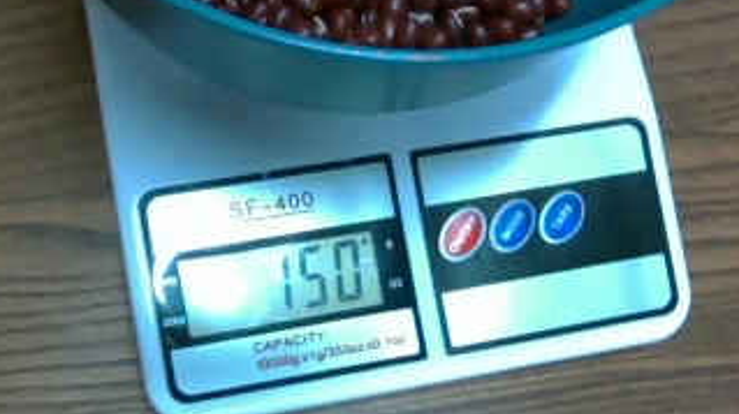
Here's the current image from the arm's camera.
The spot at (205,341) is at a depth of 19 cm.
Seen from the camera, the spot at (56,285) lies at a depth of 20 cm.
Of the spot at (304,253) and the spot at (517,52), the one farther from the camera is the spot at (304,253).
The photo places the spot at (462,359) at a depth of 20 cm.
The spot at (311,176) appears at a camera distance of 20 cm.
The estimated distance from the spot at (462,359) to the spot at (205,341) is 7 cm.
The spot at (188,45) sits 14 cm from the camera.
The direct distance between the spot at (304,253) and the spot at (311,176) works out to 2 cm.
